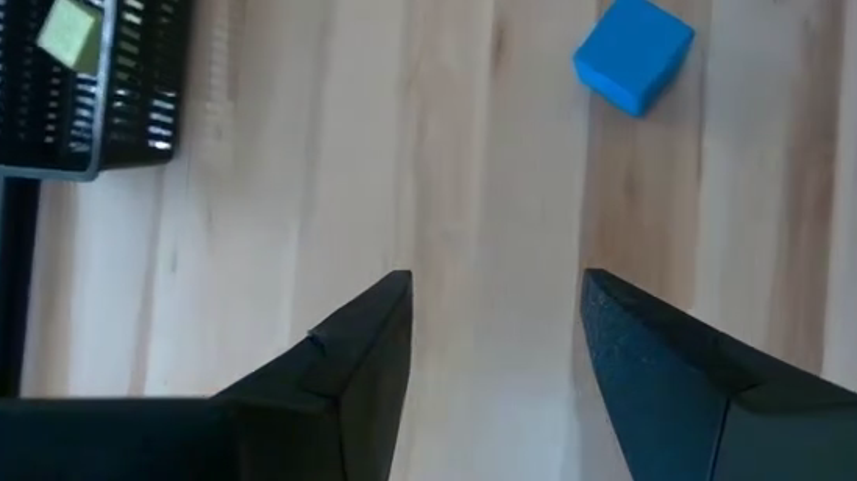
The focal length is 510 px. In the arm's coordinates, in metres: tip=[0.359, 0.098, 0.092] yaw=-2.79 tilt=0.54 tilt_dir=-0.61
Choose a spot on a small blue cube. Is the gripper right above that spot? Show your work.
Small blue cube: pixel (629, 57)
Spot straight below the gripper: (567, 275)
Error right in the picture: about 0.027 m
Error up in the picture: about 0.076 m
Picture right, in the arm's axes = (cos(yaw), sin(yaw)) = (cos(-2.79), sin(-2.79)) = (-0.939, -0.344)
Picture up, in the arm's axes = (-sin(yaw), cos(yaw)) = (0.344, -0.939)
Move = error right * picture right + error up * picture up = 0.027 * (-0.939, -0.344) + 0.076 * (0.344, -0.939) = (0.001, -0.081) m
Goal = tip + move = (0.359, 0.098) + (0.001, -0.081) = (0.360, 0.017) m
Distance to move = sqrt(0.001^2 + (-0.081)^2) = 0.081 m
Lined up (within 0.02 m)? 0.081 >= 0.02, so no
